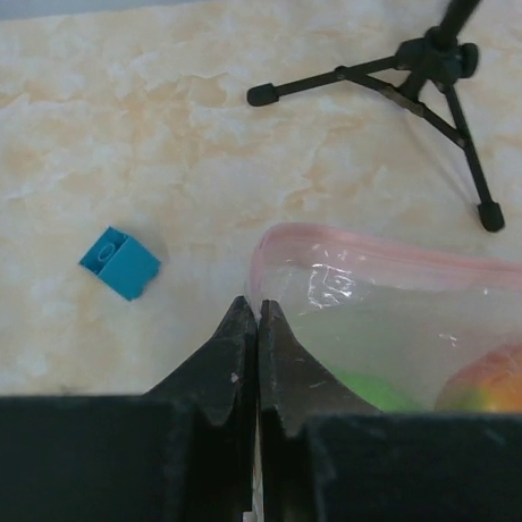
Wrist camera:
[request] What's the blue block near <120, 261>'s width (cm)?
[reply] About 3.2 cm.
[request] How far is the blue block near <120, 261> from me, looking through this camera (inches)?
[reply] About 11.6 in.
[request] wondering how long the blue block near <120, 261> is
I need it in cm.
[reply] About 4.4 cm.
